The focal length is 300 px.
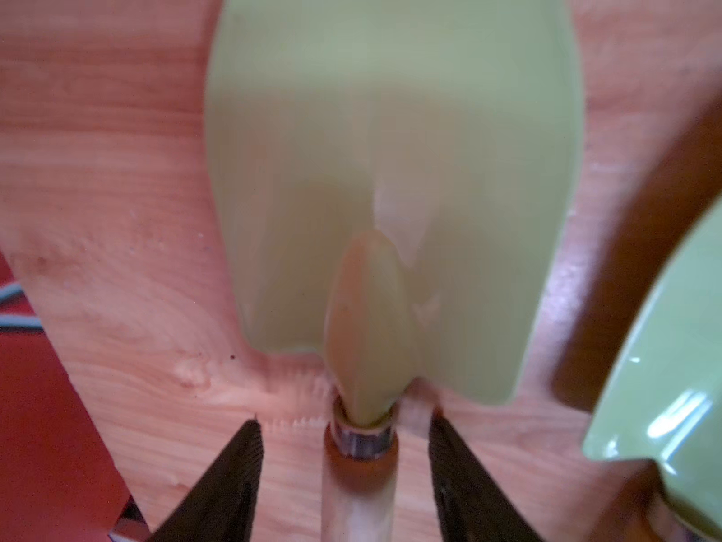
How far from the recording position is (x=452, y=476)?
0.253 feet

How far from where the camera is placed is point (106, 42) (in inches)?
2.49

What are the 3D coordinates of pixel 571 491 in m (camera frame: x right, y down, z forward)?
(0.063, 0.062, 0.098)

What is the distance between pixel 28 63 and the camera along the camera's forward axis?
68 millimetres

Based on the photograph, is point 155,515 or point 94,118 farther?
point 155,515

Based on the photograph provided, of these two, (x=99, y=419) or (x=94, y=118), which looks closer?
(x=94, y=118)

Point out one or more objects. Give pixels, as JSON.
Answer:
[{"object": "pale green shovel", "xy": [392, 187]}]

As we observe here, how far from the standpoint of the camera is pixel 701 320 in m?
0.07

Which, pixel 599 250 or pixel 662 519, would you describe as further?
pixel 662 519

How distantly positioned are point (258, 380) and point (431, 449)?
59mm

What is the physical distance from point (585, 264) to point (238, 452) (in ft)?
0.30

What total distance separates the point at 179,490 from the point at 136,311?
0.11m

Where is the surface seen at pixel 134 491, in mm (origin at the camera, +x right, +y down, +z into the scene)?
(-127, 115, 164)

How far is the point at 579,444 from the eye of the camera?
89mm

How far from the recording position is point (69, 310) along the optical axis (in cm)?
10.7

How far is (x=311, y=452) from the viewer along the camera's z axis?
0.376 feet

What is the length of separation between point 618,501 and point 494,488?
5.6 cm

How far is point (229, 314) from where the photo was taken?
92mm
